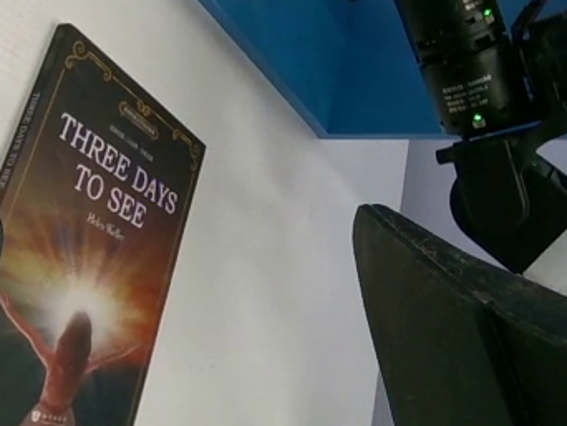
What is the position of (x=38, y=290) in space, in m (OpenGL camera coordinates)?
(-0.120, -0.038, -0.310)

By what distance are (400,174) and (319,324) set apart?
1.027 feet

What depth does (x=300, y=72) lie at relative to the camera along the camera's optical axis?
0.57 m

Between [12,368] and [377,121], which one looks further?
[377,121]

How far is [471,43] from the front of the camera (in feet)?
1.30

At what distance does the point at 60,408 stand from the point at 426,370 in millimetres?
264

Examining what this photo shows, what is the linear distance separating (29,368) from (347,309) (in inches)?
18.44

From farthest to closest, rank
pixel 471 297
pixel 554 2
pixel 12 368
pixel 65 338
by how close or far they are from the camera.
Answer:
pixel 554 2, pixel 65 338, pixel 12 368, pixel 471 297

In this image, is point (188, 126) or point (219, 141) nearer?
point (188, 126)

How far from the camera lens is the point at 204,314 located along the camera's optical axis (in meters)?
0.47

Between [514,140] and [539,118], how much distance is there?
0.077ft

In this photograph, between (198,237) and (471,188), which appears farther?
(198,237)

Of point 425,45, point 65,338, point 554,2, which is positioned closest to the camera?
point 65,338

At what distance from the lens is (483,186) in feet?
1.35

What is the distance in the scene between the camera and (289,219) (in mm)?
586

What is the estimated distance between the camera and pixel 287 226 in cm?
58.3

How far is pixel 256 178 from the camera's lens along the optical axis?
0.52m

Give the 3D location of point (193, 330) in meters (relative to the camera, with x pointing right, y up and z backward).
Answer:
(-0.063, -0.081, -0.452)

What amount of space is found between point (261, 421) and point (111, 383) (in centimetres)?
22.0

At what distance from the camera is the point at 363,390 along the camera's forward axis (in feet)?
2.62

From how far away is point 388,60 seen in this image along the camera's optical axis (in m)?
0.62

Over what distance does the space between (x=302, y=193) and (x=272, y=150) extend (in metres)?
0.08

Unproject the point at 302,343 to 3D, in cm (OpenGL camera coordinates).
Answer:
(1.6, -12.1, -62.7)
